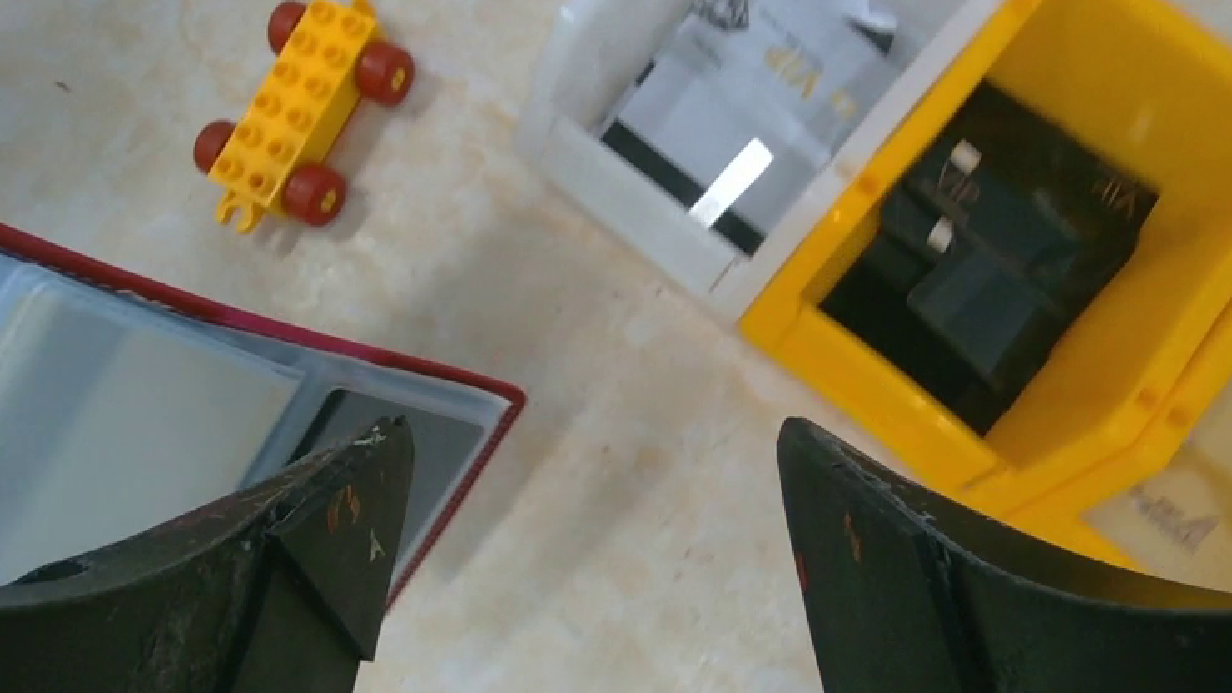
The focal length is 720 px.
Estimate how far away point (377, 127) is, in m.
0.336
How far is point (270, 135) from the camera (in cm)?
30.6
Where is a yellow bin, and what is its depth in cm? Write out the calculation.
Position in the image: (1091, 49)
Endpoints: (899, 456), (1229, 49)
Size in the image = sqrt((1229 - 899)**2 + (456 - 49)**2) = 524 px
Actual size ~ 18.2 cm
Depth = focal length * actual size / size in the image = 720 * 18.2 / 524 = 25.0 cm
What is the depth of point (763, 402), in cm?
31.1
